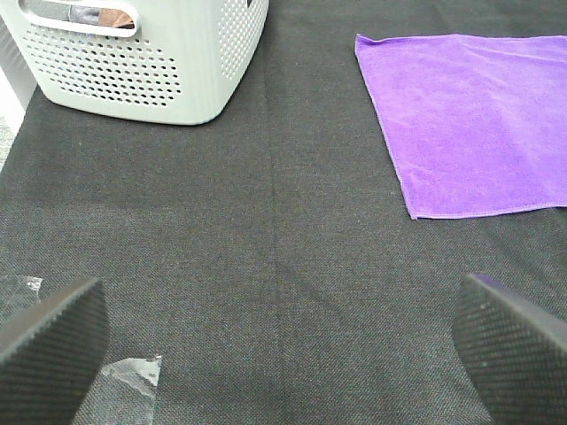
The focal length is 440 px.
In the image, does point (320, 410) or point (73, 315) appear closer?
point (73, 315)

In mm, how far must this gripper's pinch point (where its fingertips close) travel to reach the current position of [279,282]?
278

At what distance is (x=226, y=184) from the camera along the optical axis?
465 mm

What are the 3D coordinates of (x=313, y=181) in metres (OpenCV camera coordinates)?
(0.034, -0.013, 0.471)

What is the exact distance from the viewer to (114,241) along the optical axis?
0.42 meters

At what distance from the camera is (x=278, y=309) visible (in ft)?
1.24

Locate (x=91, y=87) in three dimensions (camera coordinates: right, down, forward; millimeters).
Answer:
(-210, -117, 487)

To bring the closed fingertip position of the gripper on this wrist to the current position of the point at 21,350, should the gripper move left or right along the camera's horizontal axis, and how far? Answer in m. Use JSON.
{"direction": "left", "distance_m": 0.049}

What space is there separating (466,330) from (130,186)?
0.41 meters

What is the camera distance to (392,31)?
2.142 ft

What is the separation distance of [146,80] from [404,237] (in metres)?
0.31

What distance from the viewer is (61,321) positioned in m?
0.10

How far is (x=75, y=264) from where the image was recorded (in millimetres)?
403

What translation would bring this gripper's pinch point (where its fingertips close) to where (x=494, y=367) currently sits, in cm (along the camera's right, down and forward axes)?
(5.0, 0.9, -1.8)

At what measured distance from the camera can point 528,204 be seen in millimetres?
453

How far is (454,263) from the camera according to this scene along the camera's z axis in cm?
41.0

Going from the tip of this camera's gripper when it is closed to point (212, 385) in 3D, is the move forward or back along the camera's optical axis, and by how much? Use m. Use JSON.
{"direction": "forward", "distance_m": 0.219}

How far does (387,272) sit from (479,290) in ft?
0.99

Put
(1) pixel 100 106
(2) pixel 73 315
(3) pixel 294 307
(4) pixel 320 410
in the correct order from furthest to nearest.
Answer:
1. (1) pixel 100 106
2. (3) pixel 294 307
3. (4) pixel 320 410
4. (2) pixel 73 315

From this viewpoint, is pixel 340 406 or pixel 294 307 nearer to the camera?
pixel 340 406

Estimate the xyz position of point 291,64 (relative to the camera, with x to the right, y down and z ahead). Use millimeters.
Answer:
(12, -176, 599)

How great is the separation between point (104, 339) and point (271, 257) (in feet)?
0.97

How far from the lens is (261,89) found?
1.851 ft

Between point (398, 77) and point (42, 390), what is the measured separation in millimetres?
567

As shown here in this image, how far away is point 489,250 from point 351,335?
16.3 centimetres

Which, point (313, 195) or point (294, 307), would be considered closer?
point (294, 307)

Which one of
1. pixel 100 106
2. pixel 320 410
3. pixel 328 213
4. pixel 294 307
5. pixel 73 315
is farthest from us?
pixel 100 106
